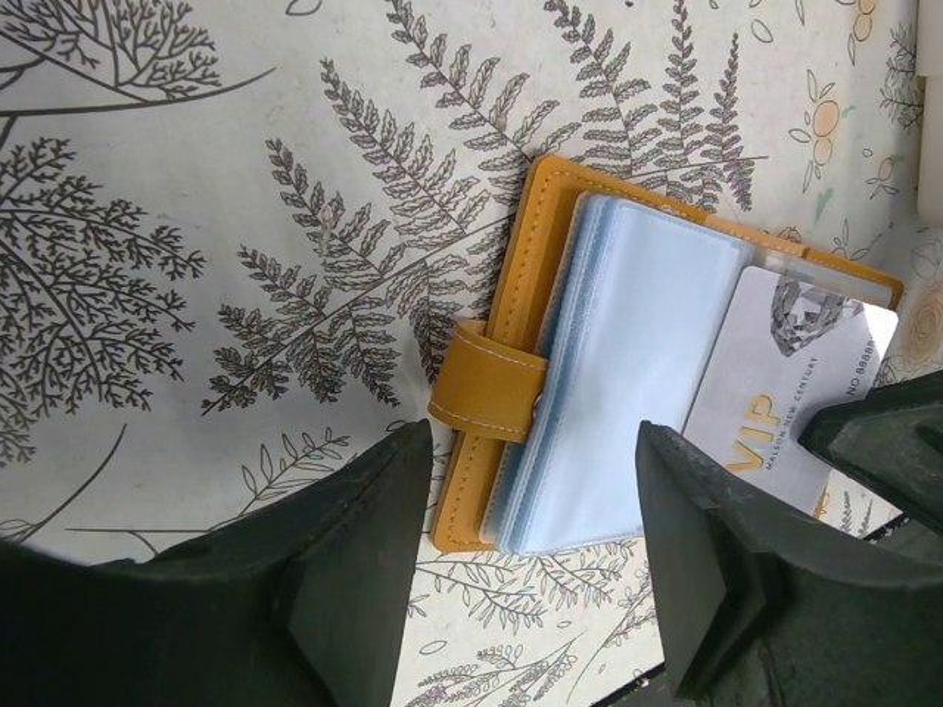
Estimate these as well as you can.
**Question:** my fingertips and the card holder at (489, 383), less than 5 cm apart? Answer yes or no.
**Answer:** yes

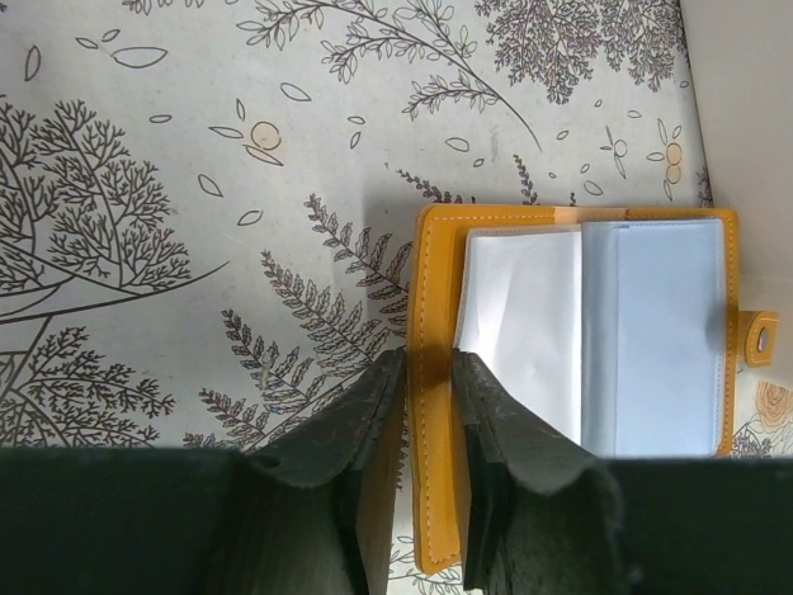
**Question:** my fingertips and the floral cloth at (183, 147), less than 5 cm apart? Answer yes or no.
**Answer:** no

